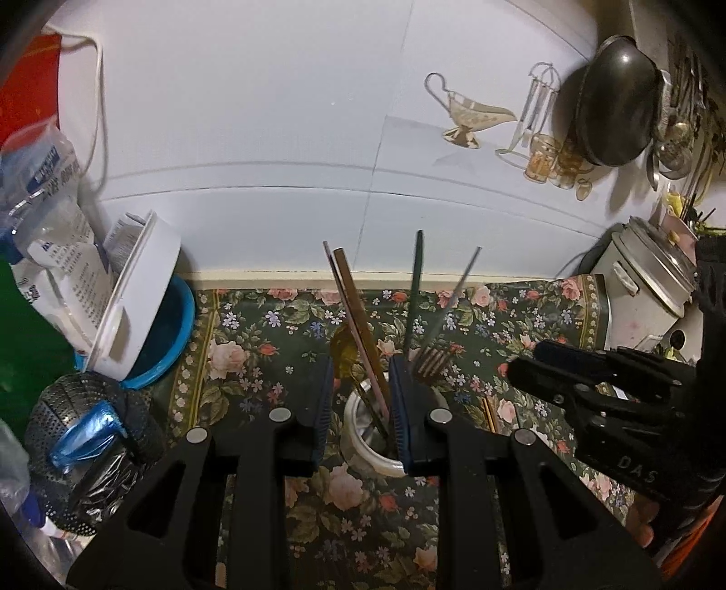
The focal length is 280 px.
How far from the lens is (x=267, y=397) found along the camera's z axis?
0.958 feet

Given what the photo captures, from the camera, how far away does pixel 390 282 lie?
0.42 m

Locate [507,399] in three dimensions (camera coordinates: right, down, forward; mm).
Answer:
(207, 154, 342)

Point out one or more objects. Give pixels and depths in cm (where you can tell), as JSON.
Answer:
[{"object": "dark green stick", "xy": [415, 291]}, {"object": "white utensil cup", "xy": [363, 443], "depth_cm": 19.3}, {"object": "perforated steamer", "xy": [62, 408]}, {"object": "gold spoon", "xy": [342, 352]}, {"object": "fork", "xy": [434, 359]}, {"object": "dark pan", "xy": [617, 100]}]

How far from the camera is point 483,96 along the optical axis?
0.803 feet

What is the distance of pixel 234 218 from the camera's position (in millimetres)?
310

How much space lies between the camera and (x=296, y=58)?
194 mm

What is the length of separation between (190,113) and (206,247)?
180 mm

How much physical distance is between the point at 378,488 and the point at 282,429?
238 millimetres

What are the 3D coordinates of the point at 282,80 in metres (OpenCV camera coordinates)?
(-0.081, -0.209, 0.208)

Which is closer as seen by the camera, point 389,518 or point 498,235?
point 389,518

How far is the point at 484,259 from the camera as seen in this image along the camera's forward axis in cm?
44.2

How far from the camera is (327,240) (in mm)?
363

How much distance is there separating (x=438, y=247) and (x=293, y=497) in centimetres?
37.8

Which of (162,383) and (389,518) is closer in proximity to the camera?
(389,518)

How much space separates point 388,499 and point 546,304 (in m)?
0.43

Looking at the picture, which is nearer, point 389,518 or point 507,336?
point 389,518

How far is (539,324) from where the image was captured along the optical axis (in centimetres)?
45.6
